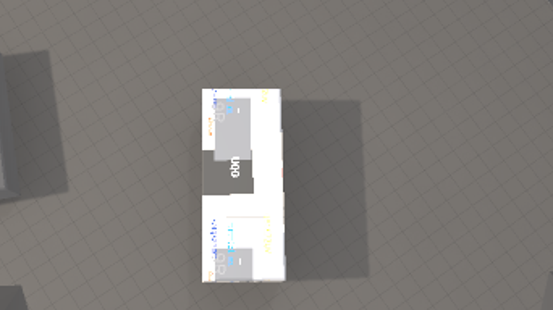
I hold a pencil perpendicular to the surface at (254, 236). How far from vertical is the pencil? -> 0 deg
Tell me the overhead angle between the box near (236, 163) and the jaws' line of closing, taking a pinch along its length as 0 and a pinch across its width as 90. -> 90 deg
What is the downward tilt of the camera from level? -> 75 deg
